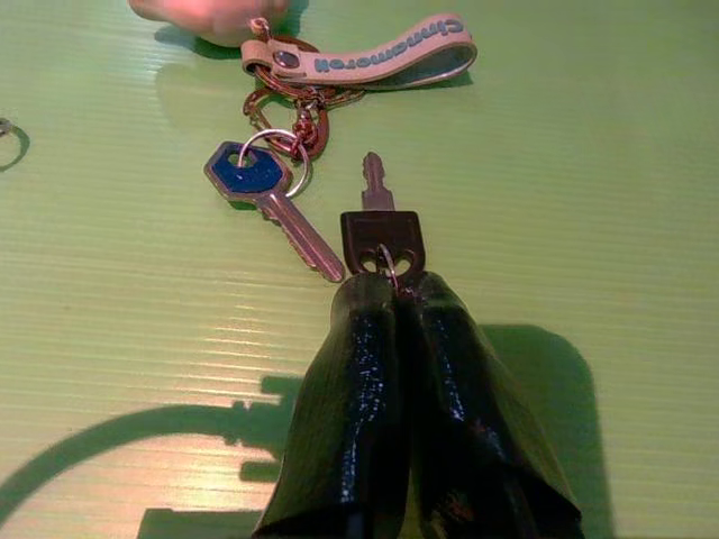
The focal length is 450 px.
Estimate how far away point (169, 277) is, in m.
0.112
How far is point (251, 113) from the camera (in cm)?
13.5
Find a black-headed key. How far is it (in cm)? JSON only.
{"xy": [380, 238], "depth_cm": 11.5}
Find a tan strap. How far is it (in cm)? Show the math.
Pixel: (371, 62)
Endpoints: (271, 72), (475, 44)
Size in pixels = sqrt((475 - 271)**2 + (72 - 44)**2) = 206 px
True size ~ 6.2 cm
Distance from the camera = focal length * true size / size in pixels = 450 * 6.2 / 206 = 13.5 cm
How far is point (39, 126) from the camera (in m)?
0.131
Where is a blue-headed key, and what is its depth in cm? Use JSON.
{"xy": [253, 175], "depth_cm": 12.2}
